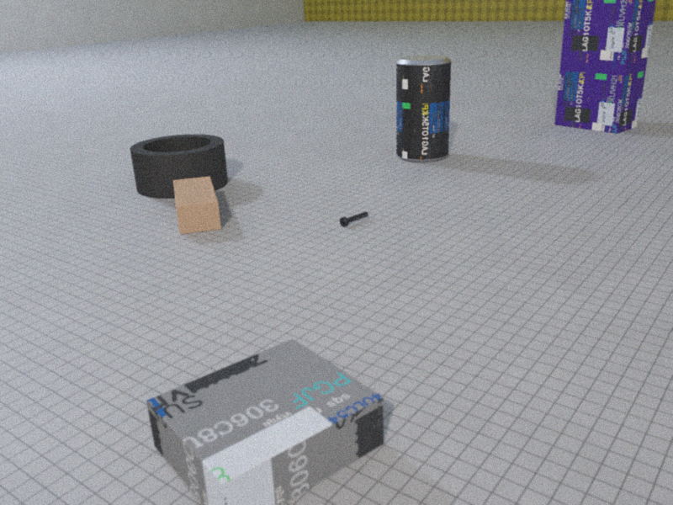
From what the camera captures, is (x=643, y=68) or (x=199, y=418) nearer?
(x=199, y=418)

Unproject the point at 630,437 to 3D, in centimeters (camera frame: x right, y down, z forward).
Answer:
(14.2, 8.9, 30.9)

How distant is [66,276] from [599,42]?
0.748 metres

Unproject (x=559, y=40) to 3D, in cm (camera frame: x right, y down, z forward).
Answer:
(77.1, -73.3, 221.8)

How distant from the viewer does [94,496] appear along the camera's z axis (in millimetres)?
286

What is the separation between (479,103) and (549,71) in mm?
447

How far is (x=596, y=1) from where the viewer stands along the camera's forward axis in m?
0.864

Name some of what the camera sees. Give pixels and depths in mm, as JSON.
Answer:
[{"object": "can", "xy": [422, 108], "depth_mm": 762}, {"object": "box", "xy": [196, 205], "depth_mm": 584}]

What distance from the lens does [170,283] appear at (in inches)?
19.39

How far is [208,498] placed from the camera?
27.0cm

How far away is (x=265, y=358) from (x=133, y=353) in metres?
0.111

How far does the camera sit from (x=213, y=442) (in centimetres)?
27.3

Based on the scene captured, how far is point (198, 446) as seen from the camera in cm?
27.1

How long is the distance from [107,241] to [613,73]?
69.7 cm

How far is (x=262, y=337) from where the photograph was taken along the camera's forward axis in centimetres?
41.0

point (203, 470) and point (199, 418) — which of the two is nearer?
point (203, 470)

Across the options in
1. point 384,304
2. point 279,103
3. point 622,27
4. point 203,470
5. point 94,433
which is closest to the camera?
point 203,470

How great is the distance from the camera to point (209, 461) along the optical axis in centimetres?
26.2
